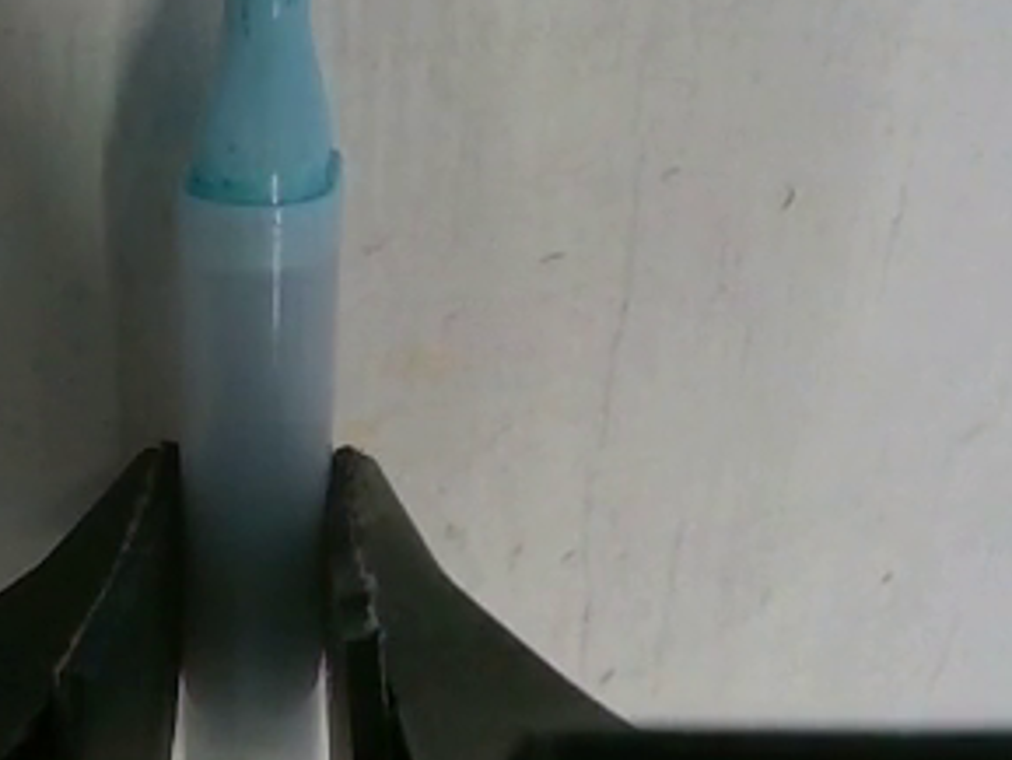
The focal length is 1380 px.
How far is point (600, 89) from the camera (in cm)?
15.5
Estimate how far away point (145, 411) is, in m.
0.146
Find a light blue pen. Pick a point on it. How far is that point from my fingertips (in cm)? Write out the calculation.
Where the fingertips would meet: at (254, 482), depth ≈ 14.9 cm
Light blue pen: at (260, 204), depth ≈ 12.5 cm
Forward = object depth - fingertip depth = 12.5 - 14.9 = -2.4 cm
Right of the fingertips ≈ 0.2 cm
Down from the fingertips ≈ -2.8 cm
Total distance = √(forward² + right² + down²) = √((-2.4)² + 0.2² + (-2.8)²) = 3.7 cm
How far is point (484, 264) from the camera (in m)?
0.158
